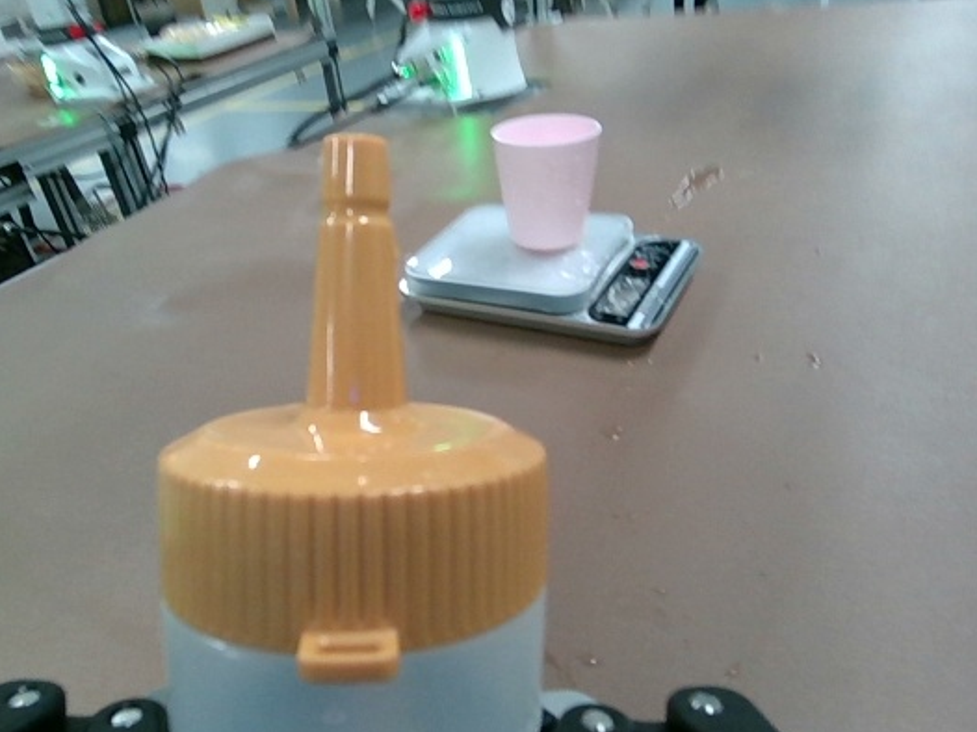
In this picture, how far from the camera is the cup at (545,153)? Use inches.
Estimated at 19.1 inches.
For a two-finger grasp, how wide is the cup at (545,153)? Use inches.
Close to 2.6 inches.
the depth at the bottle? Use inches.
The camera is 3.0 inches from the bottle.
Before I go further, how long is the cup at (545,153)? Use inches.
About 4.2 inches.
